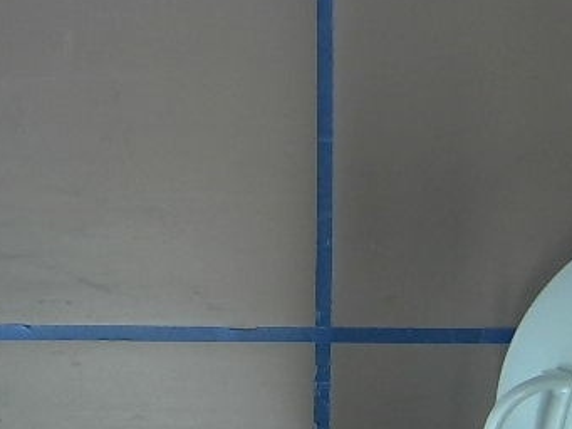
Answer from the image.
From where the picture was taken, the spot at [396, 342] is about 19.3 in away.
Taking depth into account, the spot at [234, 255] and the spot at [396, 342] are 4.6 in apart.
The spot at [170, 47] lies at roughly 19.1 in from the camera.
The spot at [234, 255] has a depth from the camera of 19.2 in.
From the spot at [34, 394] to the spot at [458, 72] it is 13.2 in.
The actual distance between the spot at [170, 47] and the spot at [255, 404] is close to 9.1 in.
